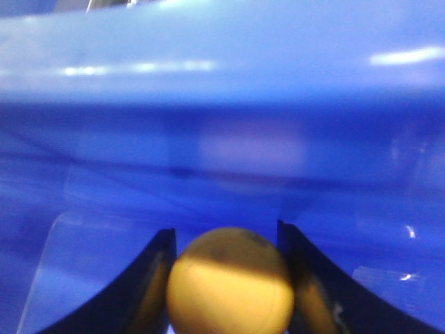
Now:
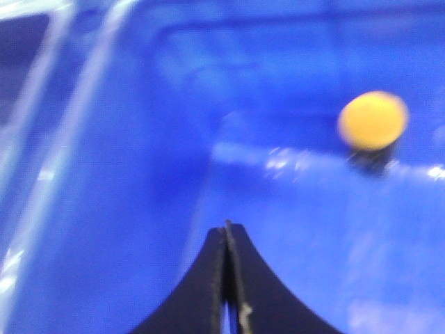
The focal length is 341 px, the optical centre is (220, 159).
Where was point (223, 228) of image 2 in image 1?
on the gripper
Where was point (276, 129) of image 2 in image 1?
[123, 241]
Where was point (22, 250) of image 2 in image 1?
out of view
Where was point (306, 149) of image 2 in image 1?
hidden
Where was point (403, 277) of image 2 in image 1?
out of view
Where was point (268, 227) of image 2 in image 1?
out of view
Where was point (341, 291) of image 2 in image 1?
out of view
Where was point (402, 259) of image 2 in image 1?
out of view
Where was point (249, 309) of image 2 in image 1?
on the gripper
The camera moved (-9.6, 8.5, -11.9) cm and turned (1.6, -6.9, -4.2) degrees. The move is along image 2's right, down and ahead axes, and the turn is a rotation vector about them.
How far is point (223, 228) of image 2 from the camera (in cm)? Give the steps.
In image 1: it moves with the camera, so can't triangulate
Estimated depth ≈ 11.3 cm
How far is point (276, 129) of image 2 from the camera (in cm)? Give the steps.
In image 1: (123, 241)
Lens distortion: small
Without the rotation = (123, 241) rotated by (-1.6, 6.9, 4.2) degrees = (160, 243)
Shift in x = 160 - 276 = -116 px
Pixels from centre = 160 - 220 = -60 px
Depth = (focal length * move right - pixels from centre * move ahead) / shift = (341 * (-9.6) - (-60) * (-11.9)) / (-116) = (-3273.6 - 714) / (-116) = -3987.6 / (-116) = 34.4 cm
